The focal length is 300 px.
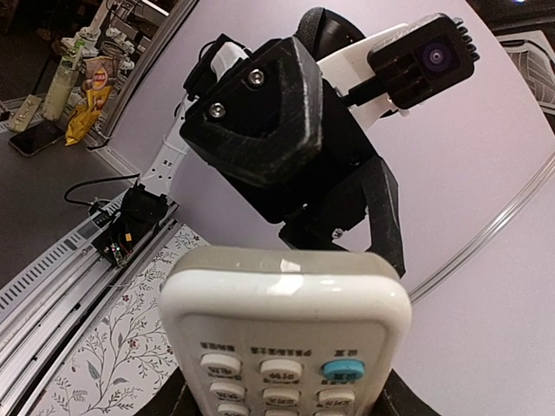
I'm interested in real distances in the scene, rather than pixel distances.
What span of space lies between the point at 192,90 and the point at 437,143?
59.1 centimetres

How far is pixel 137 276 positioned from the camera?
54.2cm

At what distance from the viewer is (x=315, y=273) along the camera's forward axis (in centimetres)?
4.7

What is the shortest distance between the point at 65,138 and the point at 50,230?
317 mm

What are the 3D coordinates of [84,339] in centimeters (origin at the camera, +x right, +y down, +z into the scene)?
(-31.3, 21.4, 37.1)

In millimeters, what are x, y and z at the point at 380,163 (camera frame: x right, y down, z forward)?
(49, -21, 136)

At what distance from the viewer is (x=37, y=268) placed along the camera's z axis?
0.384 metres

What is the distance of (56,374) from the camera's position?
0.970ft

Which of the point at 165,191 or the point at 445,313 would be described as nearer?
the point at 165,191

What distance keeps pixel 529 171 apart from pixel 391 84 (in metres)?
0.881

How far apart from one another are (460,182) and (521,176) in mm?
230

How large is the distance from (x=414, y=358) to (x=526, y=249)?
17.12 inches

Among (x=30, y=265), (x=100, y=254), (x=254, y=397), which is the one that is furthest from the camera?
(x=100, y=254)

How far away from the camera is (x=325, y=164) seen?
150mm

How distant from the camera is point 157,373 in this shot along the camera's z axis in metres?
0.419

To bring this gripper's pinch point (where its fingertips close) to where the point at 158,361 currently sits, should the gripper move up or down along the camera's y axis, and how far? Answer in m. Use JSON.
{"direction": "down", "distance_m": 0.220}

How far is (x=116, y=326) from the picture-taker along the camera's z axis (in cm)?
43.2

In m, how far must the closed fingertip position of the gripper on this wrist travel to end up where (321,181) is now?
0.091

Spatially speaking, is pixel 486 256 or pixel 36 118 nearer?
pixel 36 118

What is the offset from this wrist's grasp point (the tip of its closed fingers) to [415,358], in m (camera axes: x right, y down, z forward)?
(0.382, 0.373, 0.599)

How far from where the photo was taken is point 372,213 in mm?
114

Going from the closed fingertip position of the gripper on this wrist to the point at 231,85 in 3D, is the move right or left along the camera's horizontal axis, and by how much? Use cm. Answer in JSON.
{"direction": "left", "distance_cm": 2.0}

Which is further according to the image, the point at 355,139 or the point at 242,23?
the point at 242,23

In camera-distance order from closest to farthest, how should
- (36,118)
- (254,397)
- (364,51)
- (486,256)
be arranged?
(254,397) → (364,51) → (36,118) → (486,256)

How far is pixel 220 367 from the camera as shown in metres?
0.049

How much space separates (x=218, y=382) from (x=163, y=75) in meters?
0.762

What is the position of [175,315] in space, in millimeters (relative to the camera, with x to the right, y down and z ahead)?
(-18, 19, 47)
